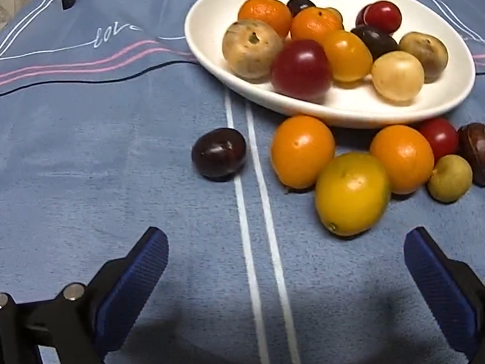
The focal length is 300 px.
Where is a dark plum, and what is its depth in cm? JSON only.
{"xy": [218, 154], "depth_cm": 15.7}
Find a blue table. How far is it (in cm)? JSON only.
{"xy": [37, 176], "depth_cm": 15.3}
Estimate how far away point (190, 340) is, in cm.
10.9
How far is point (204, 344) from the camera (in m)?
0.11
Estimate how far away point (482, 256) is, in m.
0.14
